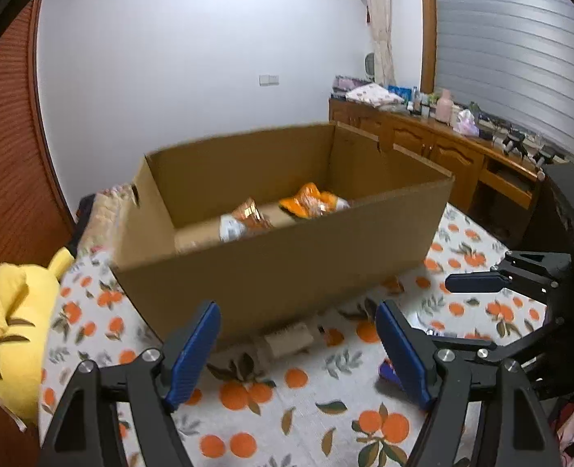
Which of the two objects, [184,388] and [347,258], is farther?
[347,258]

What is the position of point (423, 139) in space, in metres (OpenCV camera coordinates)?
(0.836, -0.591, 1.309)

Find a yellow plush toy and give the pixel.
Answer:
(16, 334)

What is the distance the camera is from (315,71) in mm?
1881

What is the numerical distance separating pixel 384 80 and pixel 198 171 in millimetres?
2023

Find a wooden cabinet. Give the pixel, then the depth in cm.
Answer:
(444, 146), 117.9 cm

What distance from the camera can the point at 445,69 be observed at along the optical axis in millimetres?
1295

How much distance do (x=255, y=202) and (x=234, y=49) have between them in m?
1.827

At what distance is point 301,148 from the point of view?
15.00 inches

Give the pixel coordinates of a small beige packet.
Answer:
(289, 340)

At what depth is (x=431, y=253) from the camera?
30.1cm

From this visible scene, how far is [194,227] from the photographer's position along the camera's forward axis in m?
0.357

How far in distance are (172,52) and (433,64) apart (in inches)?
77.86

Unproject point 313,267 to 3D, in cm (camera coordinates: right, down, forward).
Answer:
(1.9, 2.5, 18.4)

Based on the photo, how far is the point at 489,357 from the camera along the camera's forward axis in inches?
3.67

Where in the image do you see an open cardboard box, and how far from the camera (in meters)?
(285, 252), 0.162 meters

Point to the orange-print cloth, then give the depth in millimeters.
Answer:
(301, 424), 150 millimeters

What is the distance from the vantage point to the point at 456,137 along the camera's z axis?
1.076 meters

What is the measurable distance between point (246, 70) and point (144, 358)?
211.9 cm

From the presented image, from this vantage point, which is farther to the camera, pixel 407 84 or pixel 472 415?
pixel 407 84

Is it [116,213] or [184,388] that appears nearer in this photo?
[184,388]

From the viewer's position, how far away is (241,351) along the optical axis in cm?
20.4

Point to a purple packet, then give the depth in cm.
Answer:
(385, 368), 17.3 cm
